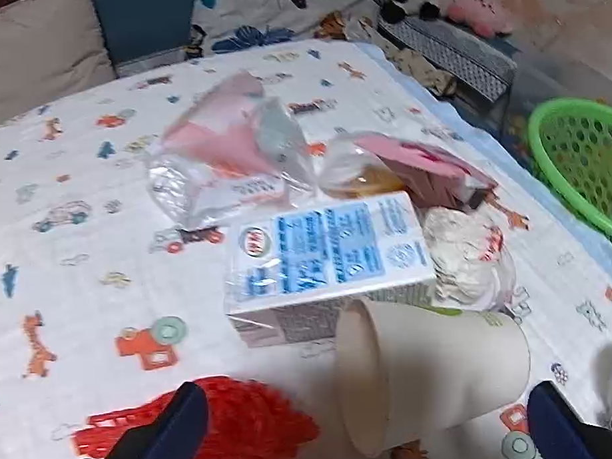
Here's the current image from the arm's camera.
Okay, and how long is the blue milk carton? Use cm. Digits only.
10.4

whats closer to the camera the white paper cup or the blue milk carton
white paper cup

